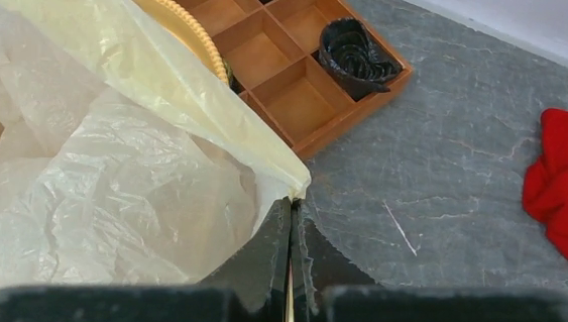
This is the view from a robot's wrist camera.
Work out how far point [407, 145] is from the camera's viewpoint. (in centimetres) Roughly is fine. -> 52 cm
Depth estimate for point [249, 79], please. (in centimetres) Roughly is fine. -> 53 cm
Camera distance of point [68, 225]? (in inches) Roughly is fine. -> 7 in
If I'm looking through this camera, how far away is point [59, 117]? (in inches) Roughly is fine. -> 8 in
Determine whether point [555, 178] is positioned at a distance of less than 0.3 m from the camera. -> no
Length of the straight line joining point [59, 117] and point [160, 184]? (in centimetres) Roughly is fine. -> 8 cm
